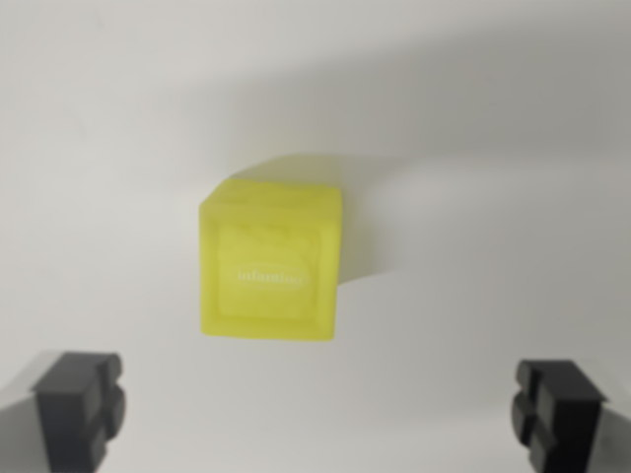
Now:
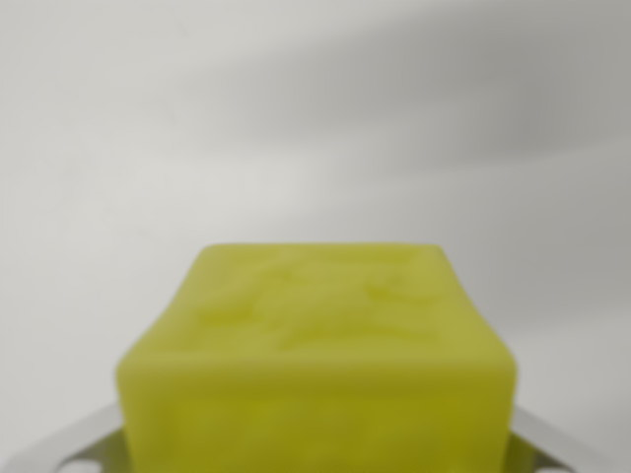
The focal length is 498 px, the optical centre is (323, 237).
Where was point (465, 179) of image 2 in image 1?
[454, 233]
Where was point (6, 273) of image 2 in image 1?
out of view
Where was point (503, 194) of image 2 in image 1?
[500, 254]
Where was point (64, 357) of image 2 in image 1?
out of view
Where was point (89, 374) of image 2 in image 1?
out of view
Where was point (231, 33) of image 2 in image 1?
[160, 30]
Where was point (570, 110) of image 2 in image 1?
[591, 156]
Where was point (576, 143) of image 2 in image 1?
[595, 197]
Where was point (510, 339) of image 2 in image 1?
[497, 426]
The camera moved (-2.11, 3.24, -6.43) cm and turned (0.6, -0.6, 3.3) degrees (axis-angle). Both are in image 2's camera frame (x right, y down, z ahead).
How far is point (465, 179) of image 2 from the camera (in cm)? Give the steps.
Same point in image 1: (454, 233)
Lens distortion: small
Corrected for the turn = (454, 233) rotated by (-0.6, 0.6, -3.3) degrees = (459, 231)
Parallax in y = 231 − 179 = 52 px
Pixels from centre = 231 − 237 = -6 px
Depth = (focal length × move down − pixels from centre × move ahead) / parallax = (498 × 3.24 − (-6) × (-6.43)) / 52 = (1613.52 − 38.58) / 52 = 1574.94 / 52 = 30.3 cm
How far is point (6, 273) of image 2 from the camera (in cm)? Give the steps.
Same point in image 1: out of view, so can't triangulate
Depth ≈ 32.8 cm
